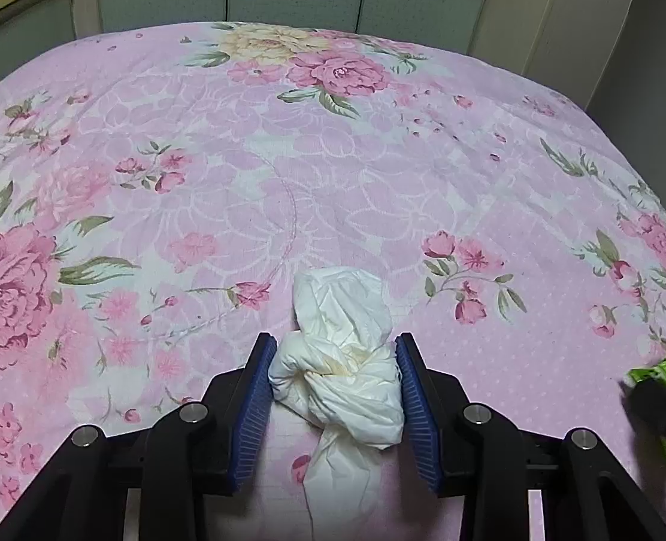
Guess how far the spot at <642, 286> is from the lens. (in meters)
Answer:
I'd estimate 0.168 m.
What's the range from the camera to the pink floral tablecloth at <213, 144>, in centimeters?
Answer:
About 18.7 cm.
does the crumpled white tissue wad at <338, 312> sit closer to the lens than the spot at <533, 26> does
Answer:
yes
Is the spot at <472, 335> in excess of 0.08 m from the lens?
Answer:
yes
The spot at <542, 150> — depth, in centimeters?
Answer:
I'd estimate 23.9 cm.
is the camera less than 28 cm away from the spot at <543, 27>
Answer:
no
